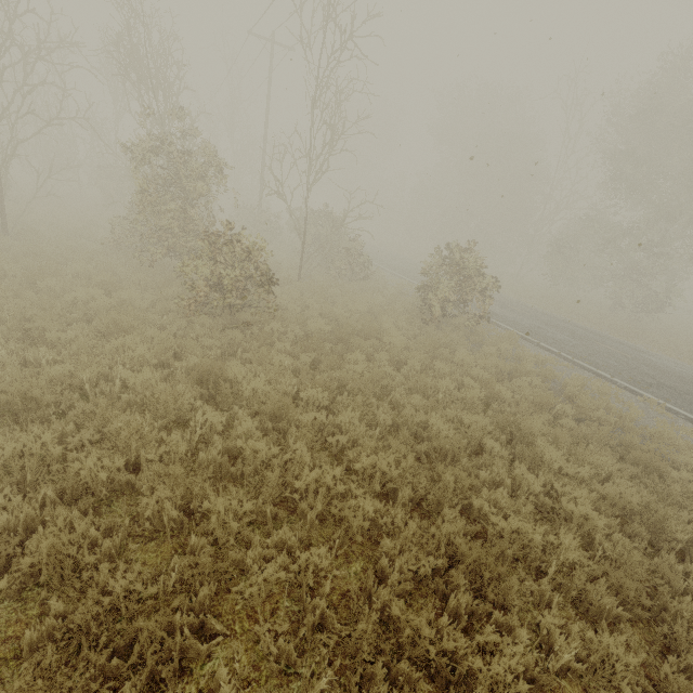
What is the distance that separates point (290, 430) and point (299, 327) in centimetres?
497

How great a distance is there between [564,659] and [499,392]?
18.8ft

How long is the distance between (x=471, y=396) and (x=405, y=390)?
5.02ft

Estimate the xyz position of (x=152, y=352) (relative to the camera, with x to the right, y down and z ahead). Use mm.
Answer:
(-3870, 119, 6898)

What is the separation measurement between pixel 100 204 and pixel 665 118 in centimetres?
3450

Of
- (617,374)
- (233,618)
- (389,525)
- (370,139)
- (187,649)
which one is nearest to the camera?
(187,649)

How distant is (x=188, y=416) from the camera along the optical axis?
220 inches

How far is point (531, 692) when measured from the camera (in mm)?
3318

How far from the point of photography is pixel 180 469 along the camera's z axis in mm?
4070

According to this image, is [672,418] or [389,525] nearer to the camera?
[389,525]

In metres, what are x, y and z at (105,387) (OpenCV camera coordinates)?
(-4.16, 0.70, 5.99)

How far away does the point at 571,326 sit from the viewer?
1766 cm

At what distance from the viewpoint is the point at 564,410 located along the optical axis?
28.7 ft

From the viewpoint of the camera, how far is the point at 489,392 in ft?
28.5

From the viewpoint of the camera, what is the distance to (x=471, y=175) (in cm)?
3372

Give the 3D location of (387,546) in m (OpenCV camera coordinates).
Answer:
(0.49, 2.40, 4.17)

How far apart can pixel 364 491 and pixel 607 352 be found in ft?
46.6

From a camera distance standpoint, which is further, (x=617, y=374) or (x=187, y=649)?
(x=617, y=374)

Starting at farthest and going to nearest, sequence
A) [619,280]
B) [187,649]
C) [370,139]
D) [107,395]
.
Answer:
1. [370,139]
2. [619,280]
3. [107,395]
4. [187,649]

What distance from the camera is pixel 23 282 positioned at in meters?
9.04

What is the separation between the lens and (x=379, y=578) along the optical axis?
4.05 metres

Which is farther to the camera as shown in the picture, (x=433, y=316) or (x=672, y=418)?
(x=433, y=316)

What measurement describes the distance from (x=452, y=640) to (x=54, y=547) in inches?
145
